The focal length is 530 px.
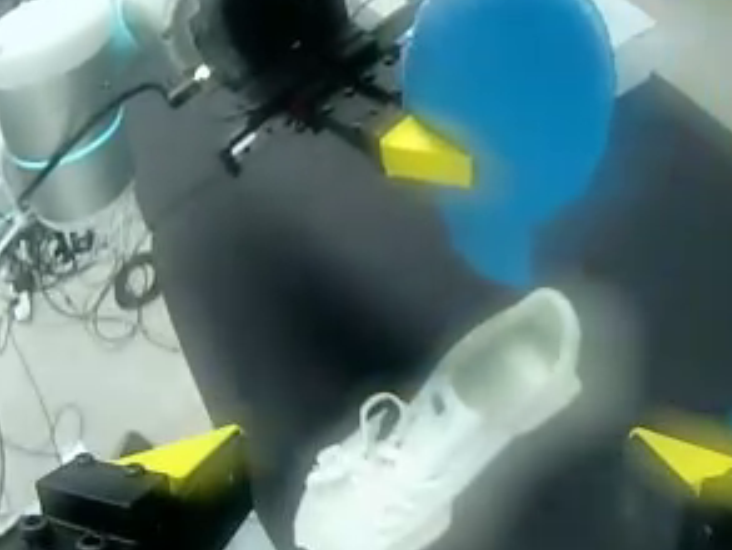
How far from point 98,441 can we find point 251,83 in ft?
4.63

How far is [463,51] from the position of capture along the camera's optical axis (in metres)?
0.17

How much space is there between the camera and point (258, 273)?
0.57 meters

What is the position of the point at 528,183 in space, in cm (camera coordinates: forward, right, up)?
(20.2, 6.4, 3.6)

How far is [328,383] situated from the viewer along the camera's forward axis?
496 millimetres

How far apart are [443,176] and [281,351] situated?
339mm

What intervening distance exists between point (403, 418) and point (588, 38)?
1.008 ft

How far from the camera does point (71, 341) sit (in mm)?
1514

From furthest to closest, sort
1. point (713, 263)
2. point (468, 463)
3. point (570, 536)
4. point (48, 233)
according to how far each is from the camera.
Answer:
point (48, 233) > point (713, 263) > point (570, 536) > point (468, 463)

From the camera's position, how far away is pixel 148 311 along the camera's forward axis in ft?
4.99

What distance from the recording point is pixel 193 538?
0.08m

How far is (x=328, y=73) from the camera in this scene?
0.831 ft

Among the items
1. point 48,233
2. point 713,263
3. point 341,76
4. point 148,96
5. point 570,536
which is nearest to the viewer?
point 341,76

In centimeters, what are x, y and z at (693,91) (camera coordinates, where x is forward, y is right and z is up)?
(158.5, 118.6, 67.5)

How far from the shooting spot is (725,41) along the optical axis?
1696 mm

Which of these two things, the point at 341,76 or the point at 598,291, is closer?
the point at 341,76

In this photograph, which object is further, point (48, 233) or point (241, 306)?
point (48, 233)

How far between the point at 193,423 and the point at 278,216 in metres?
0.92

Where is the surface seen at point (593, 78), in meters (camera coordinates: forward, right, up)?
(0.135, 0.065, 0.057)

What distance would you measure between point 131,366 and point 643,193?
140.0 centimetres

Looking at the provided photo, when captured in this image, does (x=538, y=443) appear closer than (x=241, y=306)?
Yes

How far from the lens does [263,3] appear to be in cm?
22.7

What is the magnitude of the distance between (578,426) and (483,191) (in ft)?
0.97
